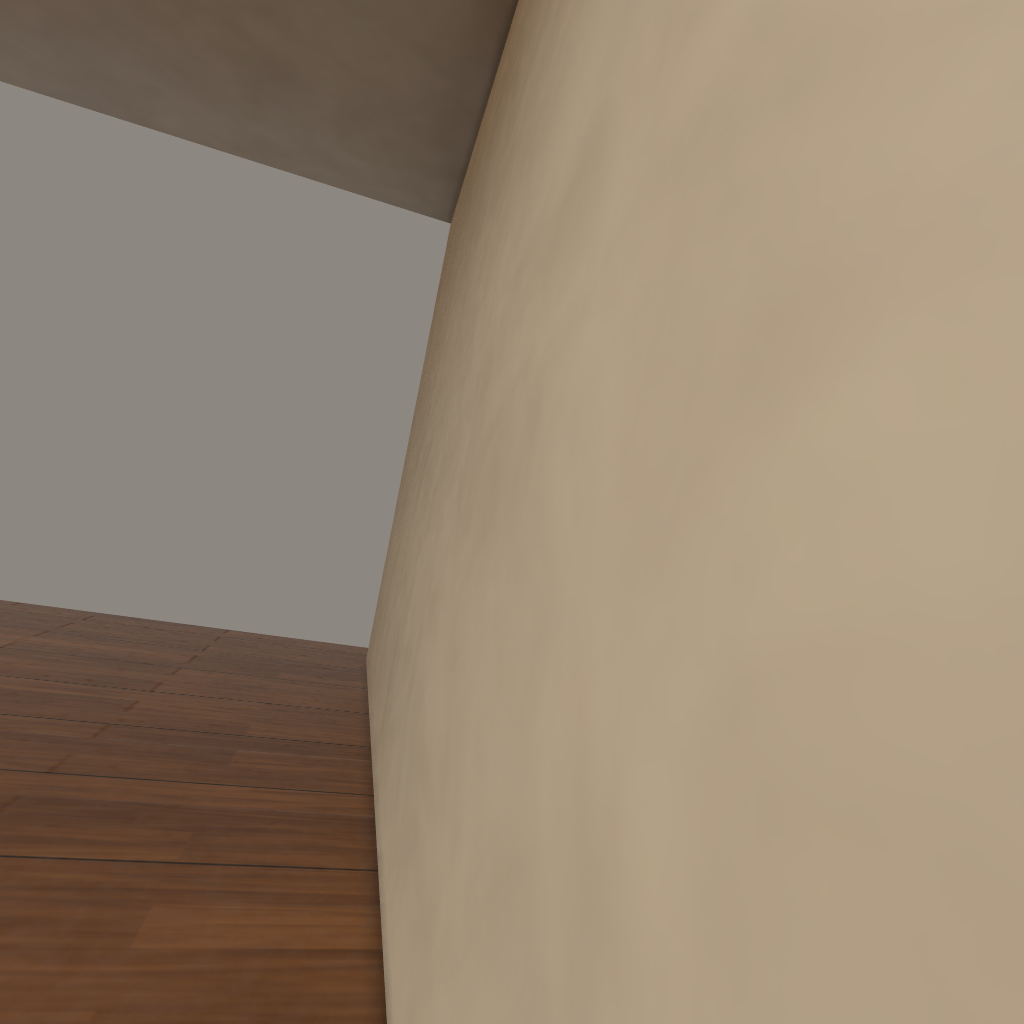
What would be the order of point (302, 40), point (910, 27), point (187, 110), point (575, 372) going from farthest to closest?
point (187, 110) → point (302, 40) → point (575, 372) → point (910, 27)

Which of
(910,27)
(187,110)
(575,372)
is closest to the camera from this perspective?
(910,27)

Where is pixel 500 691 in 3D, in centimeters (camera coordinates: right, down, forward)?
(-1.4, 22.3, 72.6)

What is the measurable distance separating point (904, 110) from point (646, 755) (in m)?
0.375

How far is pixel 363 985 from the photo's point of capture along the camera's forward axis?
42.28 inches

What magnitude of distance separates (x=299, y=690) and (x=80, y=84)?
11.524 feet

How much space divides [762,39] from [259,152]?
4.021 metres

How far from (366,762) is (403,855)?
3.357 feet

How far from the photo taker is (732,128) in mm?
430

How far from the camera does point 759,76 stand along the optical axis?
407mm

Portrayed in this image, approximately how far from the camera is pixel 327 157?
3.480 m

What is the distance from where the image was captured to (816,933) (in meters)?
0.235

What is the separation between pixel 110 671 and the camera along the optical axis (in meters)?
2.605

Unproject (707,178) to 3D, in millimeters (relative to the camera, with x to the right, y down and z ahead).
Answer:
(151, -258, 453)

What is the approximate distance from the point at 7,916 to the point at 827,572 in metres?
1.537

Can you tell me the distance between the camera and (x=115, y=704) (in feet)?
7.302

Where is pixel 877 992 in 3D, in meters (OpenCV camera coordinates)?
(0.129, 0.170, 0.207)

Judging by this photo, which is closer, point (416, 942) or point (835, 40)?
point (835, 40)

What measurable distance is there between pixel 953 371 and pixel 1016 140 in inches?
3.41

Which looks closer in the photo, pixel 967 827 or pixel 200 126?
pixel 967 827

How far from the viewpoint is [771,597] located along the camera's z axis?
0.297 metres

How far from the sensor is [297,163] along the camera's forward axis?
3592 mm

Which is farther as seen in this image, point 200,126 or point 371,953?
point 200,126
